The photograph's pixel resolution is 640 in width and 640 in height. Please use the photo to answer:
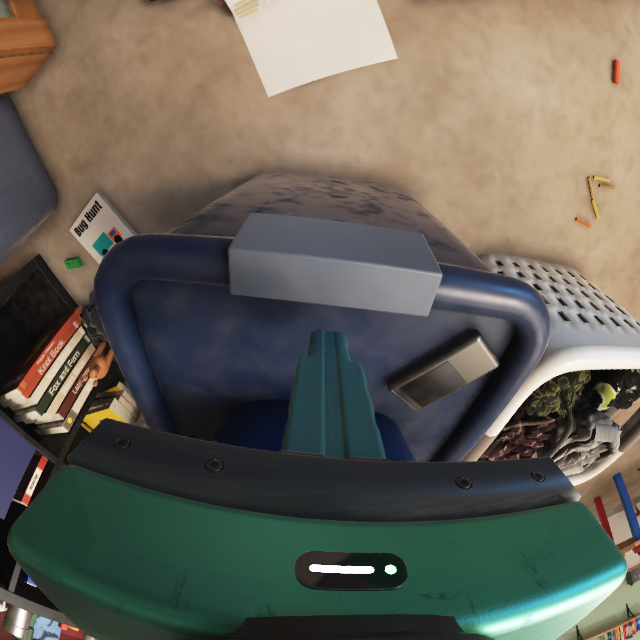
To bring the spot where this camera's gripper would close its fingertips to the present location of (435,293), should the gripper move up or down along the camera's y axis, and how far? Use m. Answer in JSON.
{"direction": "up", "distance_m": 0.035}

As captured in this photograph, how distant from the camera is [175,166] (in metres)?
0.520

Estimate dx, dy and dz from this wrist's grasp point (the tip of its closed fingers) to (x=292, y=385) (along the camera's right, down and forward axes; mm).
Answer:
(-30, 43, 97)

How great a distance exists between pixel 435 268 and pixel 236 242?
12.2 centimetres

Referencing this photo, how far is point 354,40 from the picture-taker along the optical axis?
0.380 m

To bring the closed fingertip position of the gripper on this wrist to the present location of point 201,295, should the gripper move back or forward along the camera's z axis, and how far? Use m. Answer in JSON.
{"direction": "forward", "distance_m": 0.037}

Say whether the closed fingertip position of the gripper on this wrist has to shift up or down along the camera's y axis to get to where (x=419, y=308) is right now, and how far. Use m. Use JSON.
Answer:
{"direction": "up", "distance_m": 0.025}

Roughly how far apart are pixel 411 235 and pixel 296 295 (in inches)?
3.79

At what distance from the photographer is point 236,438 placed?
10.70 inches

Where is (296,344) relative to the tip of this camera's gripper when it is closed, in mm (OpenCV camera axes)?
(-23, 2, 64)

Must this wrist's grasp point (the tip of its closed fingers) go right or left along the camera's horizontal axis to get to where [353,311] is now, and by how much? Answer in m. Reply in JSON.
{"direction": "right", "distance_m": 0.021}

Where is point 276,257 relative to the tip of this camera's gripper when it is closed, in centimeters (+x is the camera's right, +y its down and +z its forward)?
(-2.9, -5.4, -2.0)

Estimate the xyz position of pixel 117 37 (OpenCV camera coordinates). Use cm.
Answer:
(-35.6, -49.7, 35.2)

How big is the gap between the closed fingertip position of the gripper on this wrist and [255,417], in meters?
0.131

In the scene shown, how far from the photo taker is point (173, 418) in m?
0.361

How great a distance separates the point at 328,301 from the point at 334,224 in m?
0.060

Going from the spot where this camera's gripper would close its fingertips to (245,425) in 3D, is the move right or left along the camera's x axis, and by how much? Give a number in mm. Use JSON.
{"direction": "left", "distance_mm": 72}

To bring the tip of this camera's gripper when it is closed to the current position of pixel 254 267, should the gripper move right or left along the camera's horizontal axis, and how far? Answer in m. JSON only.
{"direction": "left", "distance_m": 0.043}

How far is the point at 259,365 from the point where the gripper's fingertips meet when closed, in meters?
0.103

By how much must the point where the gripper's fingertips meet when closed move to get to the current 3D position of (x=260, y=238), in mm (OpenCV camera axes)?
(-41, -68, -9)
